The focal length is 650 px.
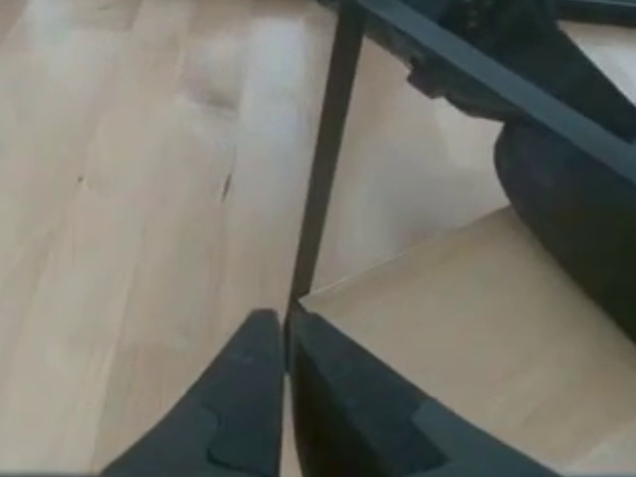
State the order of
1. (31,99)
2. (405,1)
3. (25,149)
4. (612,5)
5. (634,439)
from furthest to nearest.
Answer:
(612,5), (31,99), (25,149), (634,439), (405,1)

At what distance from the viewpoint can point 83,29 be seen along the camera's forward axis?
1.648 ft

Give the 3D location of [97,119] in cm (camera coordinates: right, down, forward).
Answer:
(-14.7, -8.0, 42.1)

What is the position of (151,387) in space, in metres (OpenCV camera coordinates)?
(-0.075, 0.067, 0.287)

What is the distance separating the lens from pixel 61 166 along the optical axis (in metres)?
0.383

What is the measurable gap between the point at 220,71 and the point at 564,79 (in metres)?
0.270

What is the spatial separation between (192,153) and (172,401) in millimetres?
179

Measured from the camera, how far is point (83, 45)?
48.5 centimetres

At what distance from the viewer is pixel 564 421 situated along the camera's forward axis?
26.8 cm

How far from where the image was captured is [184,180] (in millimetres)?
391

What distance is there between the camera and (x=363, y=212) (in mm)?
397

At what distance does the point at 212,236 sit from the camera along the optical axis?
36.2 cm

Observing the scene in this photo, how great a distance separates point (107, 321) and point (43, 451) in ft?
0.234

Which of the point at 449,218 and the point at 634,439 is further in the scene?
the point at 449,218

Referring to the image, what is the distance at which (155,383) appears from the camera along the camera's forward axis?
28.9cm

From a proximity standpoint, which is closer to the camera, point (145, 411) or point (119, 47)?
point (145, 411)

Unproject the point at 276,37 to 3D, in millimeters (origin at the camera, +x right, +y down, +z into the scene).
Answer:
(-35, -165, 537)

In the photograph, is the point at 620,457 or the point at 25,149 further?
the point at 25,149

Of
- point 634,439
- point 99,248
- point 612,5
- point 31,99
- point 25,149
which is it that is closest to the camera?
point 634,439

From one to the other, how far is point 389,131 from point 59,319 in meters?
0.261

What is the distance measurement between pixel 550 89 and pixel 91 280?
23.2 centimetres

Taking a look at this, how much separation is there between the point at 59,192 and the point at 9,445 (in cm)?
16.1

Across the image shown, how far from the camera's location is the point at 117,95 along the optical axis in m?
0.444
